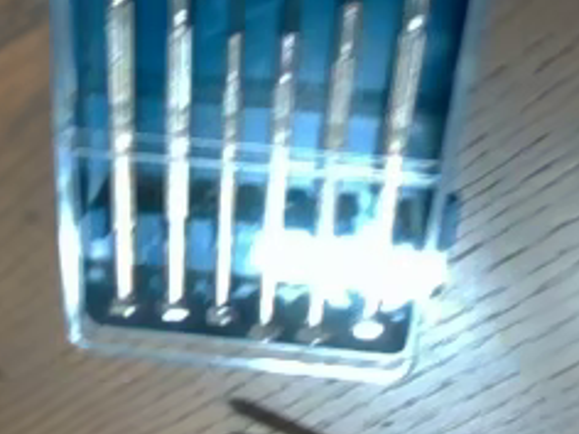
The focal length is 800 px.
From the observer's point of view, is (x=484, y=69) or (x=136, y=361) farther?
(x=136, y=361)

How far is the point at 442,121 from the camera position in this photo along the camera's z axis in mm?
145

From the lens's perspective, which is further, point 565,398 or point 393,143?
point 565,398

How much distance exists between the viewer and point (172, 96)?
0.145m

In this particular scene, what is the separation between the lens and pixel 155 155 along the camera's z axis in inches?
5.92

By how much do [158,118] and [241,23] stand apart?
0.024 m

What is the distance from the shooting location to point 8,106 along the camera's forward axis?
0.155m

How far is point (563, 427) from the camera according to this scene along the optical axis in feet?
0.613

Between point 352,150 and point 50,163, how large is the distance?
61 millimetres

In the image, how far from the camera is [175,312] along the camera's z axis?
0.545 ft

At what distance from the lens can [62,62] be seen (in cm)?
14.2

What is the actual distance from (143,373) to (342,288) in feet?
0.182

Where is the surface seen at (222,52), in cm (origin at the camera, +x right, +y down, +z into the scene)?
(-1.2, -2.9, 14.0)

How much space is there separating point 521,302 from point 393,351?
0.029 meters

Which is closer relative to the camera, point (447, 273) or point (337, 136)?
point (337, 136)

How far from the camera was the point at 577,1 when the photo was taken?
0.139 meters

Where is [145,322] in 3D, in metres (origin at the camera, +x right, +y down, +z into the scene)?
(-0.030, 0.022, 0.167)

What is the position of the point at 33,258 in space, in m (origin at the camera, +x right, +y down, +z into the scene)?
(-0.056, 0.009, 0.173)

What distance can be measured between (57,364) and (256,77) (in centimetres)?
8.9

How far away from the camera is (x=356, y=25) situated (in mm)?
137
